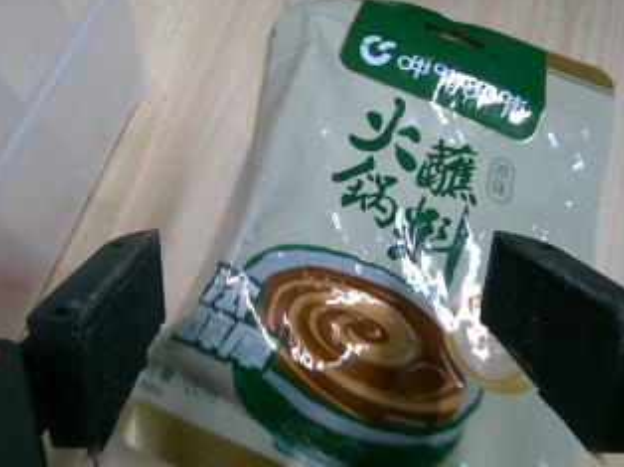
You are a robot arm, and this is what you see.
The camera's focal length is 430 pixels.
> Looking at the front of a transparency of this image, is the packet at (330,362) on the left or right of the green label at (446,60)?
left
> Would someone who claims the green label at (446,60) lies right of the image centre be mistaken?
no
> Measuring distance in pixels from the image's bottom edge, which of the green label at (446,60) or the packet at (330,362) is farther?
the green label
